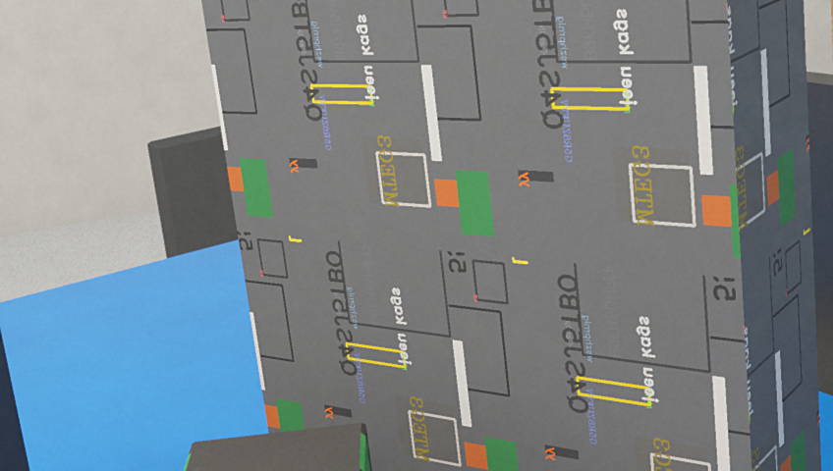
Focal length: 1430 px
farther from camera (the spot at (192, 41) vs the spot at (378, 40)) = the spot at (192, 41)
the spot at (109, 413) distance from viewpoint = 76.6 centimetres
the spot at (820, 370) range from camera = 76.7 centimetres
real distance the spot at (192, 41) to the spot at (378, 40) = 345.3 centimetres
the spot at (10, 83) distance from lens = 374.2 centimetres
further back: the spot at (150, 417) or the spot at (492, 400) = the spot at (150, 417)
spatial distance the spot at (10, 83) to the spot at (492, 400) = 348.7 centimetres
